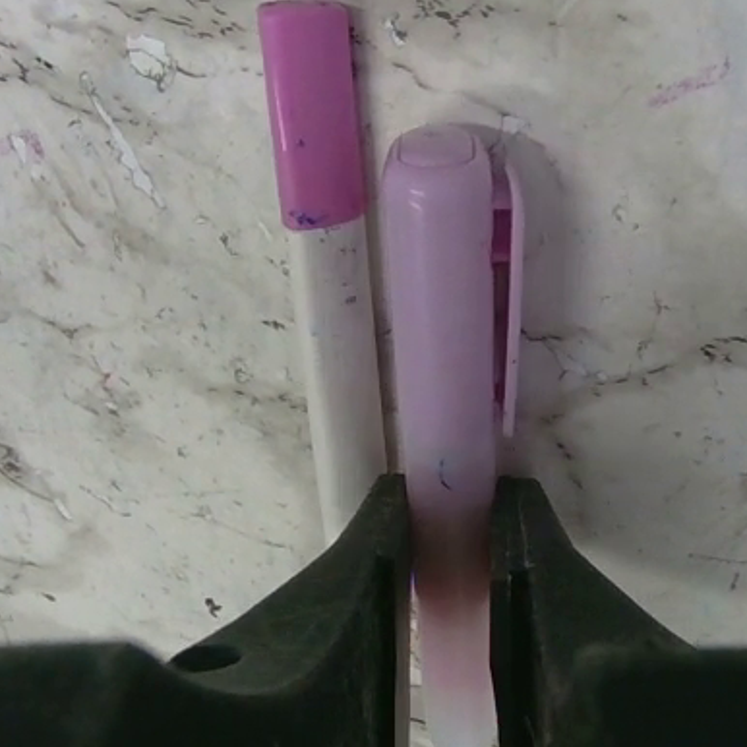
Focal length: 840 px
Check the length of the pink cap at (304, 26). Approximately 3.1 centimeters
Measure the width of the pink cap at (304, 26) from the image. Approximately 1.2 centimeters
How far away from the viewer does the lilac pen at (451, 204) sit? Approximately 11.0 centimeters
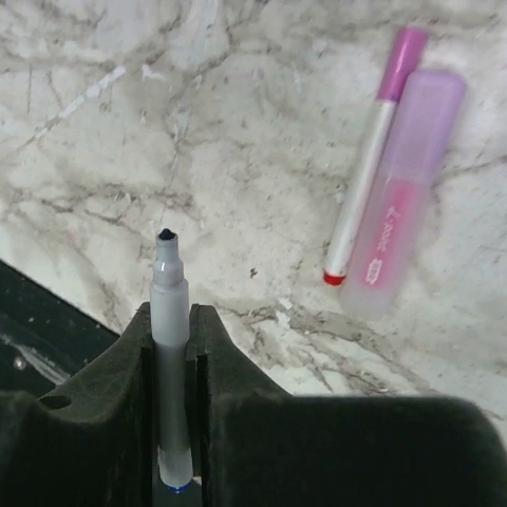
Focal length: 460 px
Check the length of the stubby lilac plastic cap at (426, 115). Approximately 4.5 centimeters
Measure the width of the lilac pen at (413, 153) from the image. Approximately 2.4 centimeters
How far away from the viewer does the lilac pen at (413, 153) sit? Approximately 19.7 centimeters
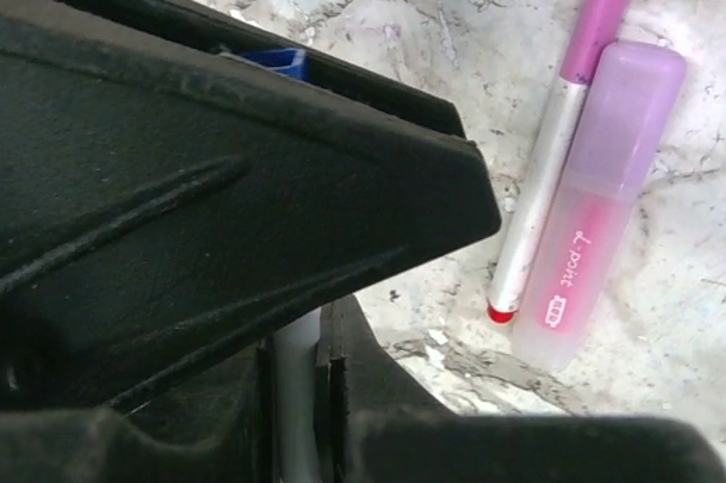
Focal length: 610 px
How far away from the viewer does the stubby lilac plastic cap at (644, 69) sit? Approximately 17.3 centimeters
